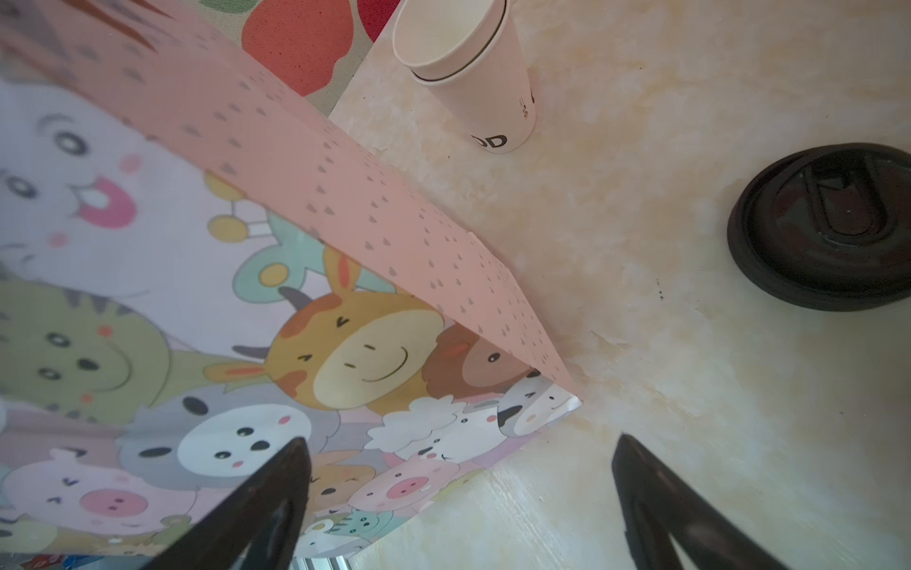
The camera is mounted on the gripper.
On which side of the black round lid located at (821, 216) do the gripper's jaws appear in the photo, left or right?
(a) right (b) left
Answer: b
For the black round lid located at (821, 216) to reach the location of the cup located at (450, 70), what distances along the camera's left/right, up/down and forward/back are needed?
(a) 20.5 centimeters to the left, 10.0 centimeters down, 4.1 centimeters forward (b) 20.5 centimeters to the right, 10.0 centimeters up, 4.1 centimeters forward (c) 20.5 centimeters to the right, 10.0 centimeters down, 4.1 centimeters forward (d) 20.5 centimeters to the left, 10.0 centimeters up, 4.1 centimeters forward
Answer: d
